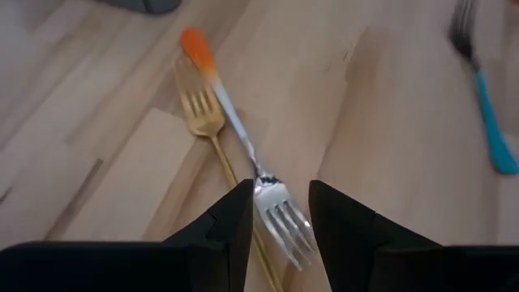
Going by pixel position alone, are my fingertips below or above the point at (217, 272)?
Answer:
The fingertips appear above the point at (217, 272) in the picture.
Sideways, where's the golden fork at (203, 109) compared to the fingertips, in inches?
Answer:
2.1 in left, roughly.
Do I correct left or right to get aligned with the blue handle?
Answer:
I'd say right.
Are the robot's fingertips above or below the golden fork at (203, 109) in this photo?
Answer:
The robot's fingertips appear below the golden fork at (203, 109) in the photo.
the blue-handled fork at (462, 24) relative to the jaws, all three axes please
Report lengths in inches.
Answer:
7.6 in right, 3.3 in up and 7.6 in forward in the hand's frame.
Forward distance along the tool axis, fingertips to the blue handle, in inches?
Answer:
4.0 in or so.
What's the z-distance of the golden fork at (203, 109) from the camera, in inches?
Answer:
I'd say 7.8 in.
